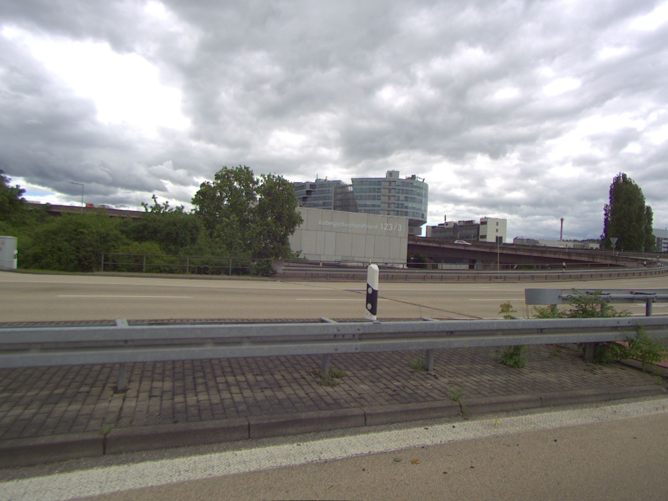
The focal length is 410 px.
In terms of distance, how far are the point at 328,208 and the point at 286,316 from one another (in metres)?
71.8

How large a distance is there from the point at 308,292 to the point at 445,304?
4300mm

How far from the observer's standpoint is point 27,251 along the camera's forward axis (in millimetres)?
23729

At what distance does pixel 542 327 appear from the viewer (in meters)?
5.21

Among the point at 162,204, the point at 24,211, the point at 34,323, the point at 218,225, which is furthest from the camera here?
the point at 218,225

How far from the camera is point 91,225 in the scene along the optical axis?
24.1 metres

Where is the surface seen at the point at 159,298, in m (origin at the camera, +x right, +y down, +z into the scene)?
(-4.24, 1.13, 9.79)

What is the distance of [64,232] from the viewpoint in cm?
2372

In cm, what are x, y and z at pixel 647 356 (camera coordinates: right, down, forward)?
(410, 133, 558)

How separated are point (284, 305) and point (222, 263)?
15230mm

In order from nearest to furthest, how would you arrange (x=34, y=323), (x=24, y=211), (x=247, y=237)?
(x=34, y=323) → (x=24, y=211) → (x=247, y=237)

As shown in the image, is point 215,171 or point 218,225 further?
point 215,171

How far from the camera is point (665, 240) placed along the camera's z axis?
2189 inches

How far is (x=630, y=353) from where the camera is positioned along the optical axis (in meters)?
5.70

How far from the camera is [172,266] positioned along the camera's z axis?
23138mm

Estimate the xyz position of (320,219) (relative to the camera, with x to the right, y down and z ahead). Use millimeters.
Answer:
(-2588, -5641, 78657)

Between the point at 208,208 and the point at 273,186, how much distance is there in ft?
28.7

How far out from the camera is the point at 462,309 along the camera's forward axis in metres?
10.4

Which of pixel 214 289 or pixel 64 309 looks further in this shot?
pixel 214 289

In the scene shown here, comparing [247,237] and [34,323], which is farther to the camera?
[247,237]

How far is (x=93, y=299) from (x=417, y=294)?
9590mm

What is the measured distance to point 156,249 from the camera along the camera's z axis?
80.3 ft

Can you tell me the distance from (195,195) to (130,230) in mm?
29786
